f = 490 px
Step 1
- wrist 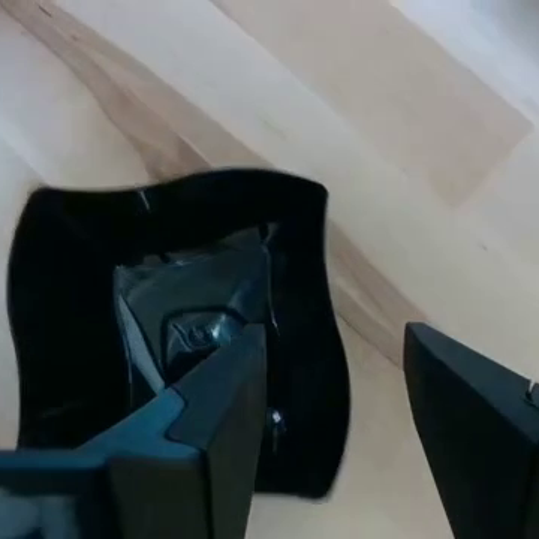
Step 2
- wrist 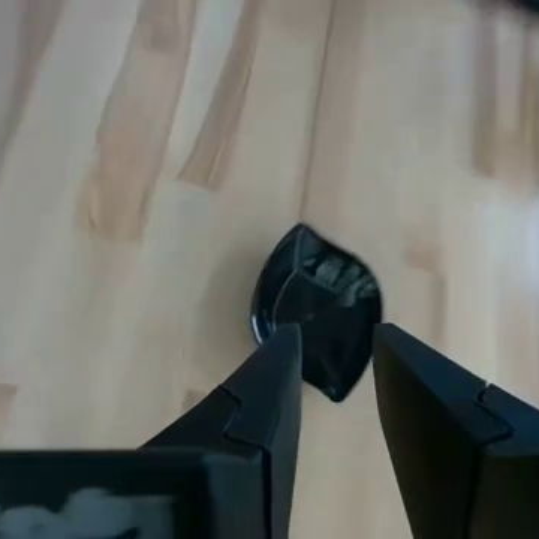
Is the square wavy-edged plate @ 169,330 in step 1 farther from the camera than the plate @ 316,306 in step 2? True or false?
false
